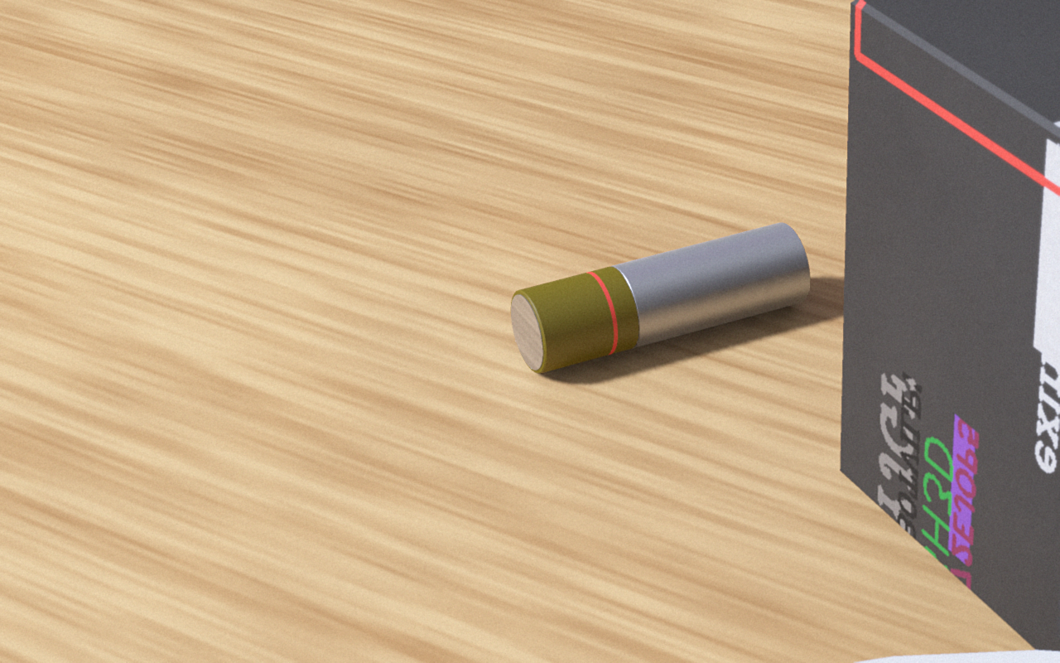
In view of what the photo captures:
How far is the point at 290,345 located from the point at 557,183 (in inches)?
2.87

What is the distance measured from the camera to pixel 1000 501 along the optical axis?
36.4cm

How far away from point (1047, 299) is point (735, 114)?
0.184 meters

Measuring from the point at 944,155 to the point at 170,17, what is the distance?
0.258 meters

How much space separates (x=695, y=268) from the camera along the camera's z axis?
17.25 inches

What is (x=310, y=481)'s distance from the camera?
1.350 feet

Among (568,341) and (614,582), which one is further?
(568,341)

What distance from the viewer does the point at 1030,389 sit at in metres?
0.350

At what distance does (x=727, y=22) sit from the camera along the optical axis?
0.556 metres

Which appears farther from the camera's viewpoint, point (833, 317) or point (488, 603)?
point (833, 317)

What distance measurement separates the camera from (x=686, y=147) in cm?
50.7

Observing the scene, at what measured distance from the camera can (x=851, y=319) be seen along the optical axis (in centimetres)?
39.0

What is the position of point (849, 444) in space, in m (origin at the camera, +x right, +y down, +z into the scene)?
(0.049, 0.017, 0.402)

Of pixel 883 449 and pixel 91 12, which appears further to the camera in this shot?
pixel 91 12

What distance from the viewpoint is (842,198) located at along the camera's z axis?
1.594ft

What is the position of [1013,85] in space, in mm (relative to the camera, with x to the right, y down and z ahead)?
(63, -32, 340)

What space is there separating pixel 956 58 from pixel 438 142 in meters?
0.181

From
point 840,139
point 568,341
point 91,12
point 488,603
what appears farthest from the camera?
point 91,12

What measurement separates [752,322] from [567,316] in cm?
3.7

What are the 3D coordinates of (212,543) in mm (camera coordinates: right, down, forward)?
(-48, 32, 398)

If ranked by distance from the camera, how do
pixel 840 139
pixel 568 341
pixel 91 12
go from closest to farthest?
pixel 568 341 < pixel 840 139 < pixel 91 12

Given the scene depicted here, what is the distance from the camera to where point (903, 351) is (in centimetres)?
37.9

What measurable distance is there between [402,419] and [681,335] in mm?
51
